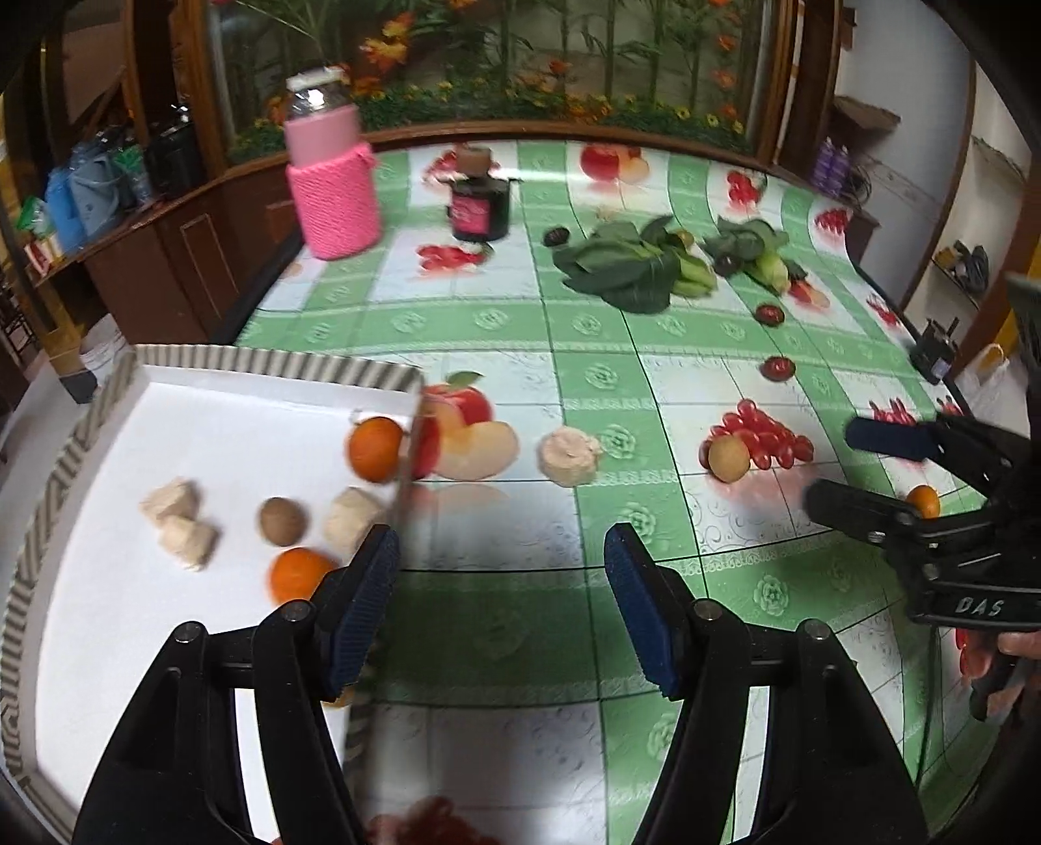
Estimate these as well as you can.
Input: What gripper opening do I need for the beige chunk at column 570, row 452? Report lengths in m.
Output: Approx. 0.030 m
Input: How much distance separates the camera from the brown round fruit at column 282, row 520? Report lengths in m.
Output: Approx. 0.153 m
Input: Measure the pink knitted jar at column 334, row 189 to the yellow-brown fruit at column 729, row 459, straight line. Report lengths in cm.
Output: Approx. 35.5 cm
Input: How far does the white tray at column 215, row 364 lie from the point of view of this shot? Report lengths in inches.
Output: Approx. 7.6 in
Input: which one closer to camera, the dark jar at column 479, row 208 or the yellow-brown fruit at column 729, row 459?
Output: The yellow-brown fruit
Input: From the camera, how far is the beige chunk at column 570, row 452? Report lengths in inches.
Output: Approx. 7.4 in
